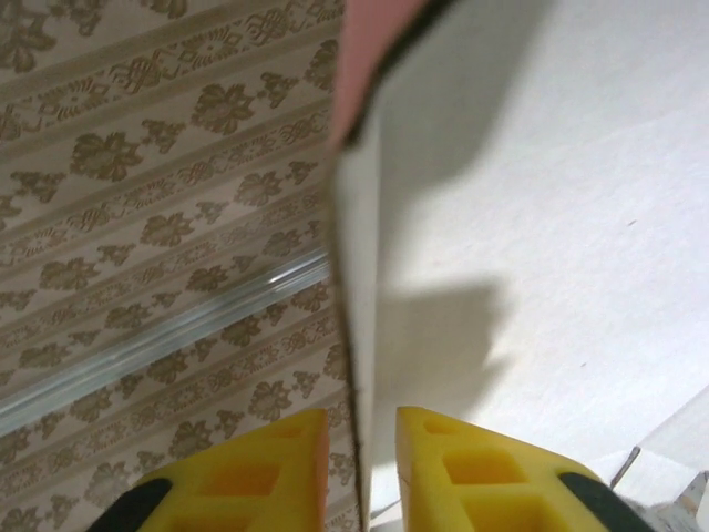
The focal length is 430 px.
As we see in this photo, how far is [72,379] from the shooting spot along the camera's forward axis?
0.71 metres

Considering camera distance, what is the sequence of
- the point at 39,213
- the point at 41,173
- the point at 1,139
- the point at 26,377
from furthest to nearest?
the point at 26,377
the point at 39,213
the point at 41,173
the point at 1,139

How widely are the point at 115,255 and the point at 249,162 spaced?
0.22 meters

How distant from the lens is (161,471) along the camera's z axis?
6.8 centimetres

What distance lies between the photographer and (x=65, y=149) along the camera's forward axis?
0.43 m

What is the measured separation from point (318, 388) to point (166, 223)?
343 mm

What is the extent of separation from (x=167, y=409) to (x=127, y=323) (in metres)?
0.15

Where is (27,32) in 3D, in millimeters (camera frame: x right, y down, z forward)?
(-265, -186, 343)

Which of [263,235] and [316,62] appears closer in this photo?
[316,62]

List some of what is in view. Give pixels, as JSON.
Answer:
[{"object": "upright box wall", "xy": [532, 222]}]

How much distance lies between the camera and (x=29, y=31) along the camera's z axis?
1.126 ft

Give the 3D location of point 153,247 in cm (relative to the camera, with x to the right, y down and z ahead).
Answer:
(-28.4, -2.5, 59.8)

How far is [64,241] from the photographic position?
0.52 metres

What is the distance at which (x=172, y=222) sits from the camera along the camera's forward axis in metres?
0.58

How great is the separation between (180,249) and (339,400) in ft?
1.10

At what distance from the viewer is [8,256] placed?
1.631ft

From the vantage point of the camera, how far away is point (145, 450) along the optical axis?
0.68 meters

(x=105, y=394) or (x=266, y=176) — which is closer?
(x=266, y=176)
